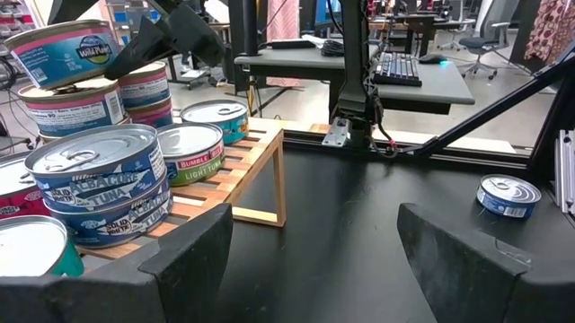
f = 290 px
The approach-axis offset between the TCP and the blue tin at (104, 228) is eight centimetres.
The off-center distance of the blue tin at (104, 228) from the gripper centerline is fourteen centimetres to the left.
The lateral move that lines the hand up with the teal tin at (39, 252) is fifteen centimetres to the left.
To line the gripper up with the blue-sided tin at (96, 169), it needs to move thirteen centimetres to the left.
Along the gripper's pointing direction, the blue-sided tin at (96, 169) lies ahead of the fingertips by seven centimetres.
